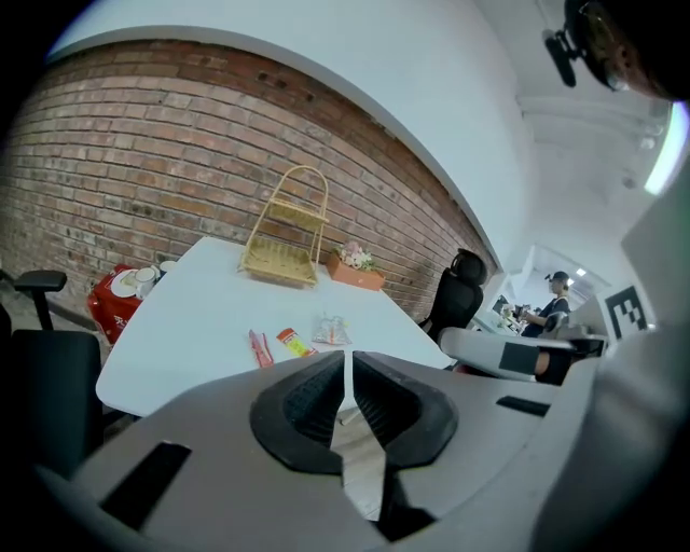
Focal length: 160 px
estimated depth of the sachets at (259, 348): 23.9cm
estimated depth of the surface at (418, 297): 128.6cm
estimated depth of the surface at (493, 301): 203.2cm
